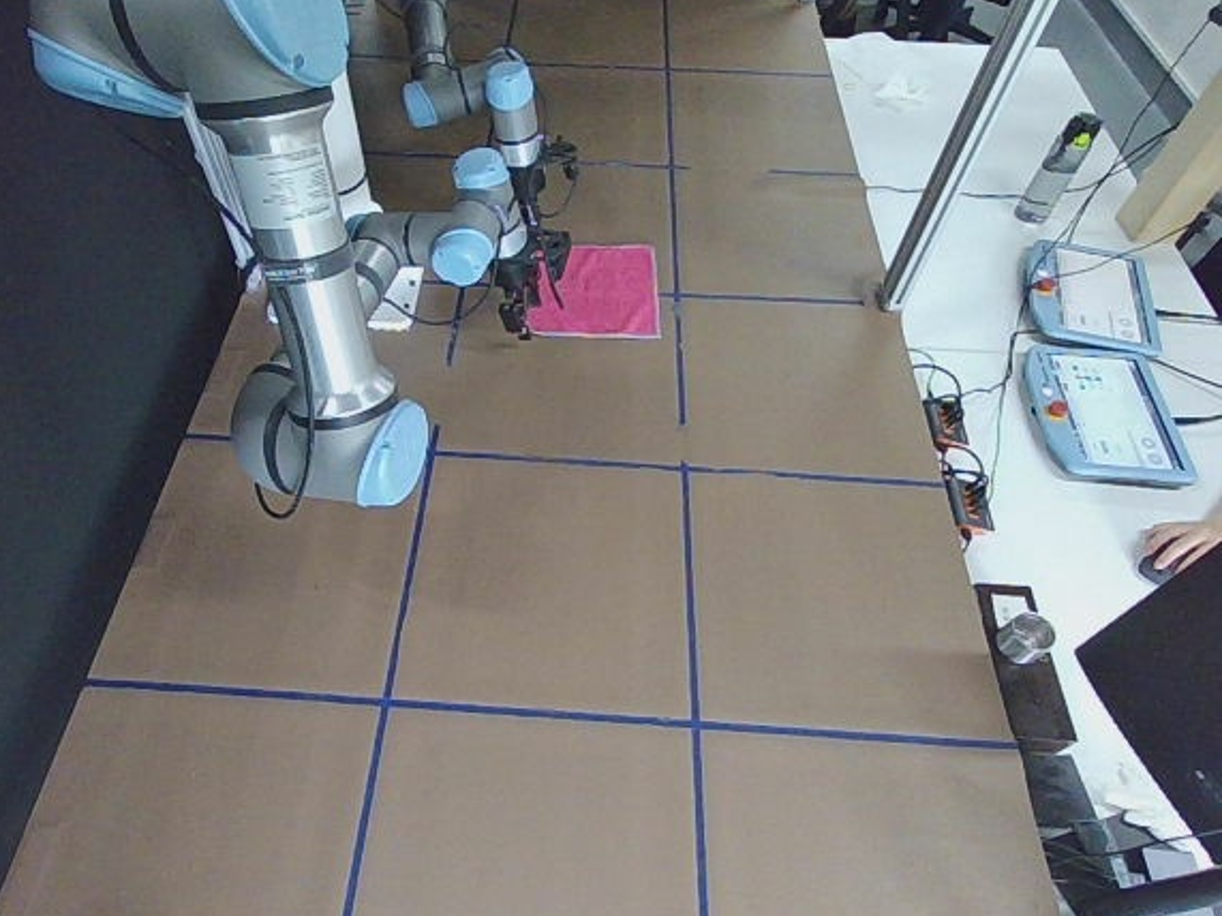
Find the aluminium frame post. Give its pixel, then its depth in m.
(1034, 13), 1.013 m
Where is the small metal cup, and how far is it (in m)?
(1024, 638), 1.077 m
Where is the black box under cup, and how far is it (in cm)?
(1036, 709), 105.2 cm
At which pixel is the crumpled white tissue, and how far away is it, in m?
(899, 88), 2.038 m
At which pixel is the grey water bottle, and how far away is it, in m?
(1071, 146), 1.622 m
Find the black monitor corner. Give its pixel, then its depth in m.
(1158, 666), 0.880 m
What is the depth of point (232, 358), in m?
1.358
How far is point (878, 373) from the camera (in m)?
1.349
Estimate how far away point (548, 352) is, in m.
1.375
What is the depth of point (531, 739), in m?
0.995
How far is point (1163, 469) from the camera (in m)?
1.320
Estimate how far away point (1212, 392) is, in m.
1.461
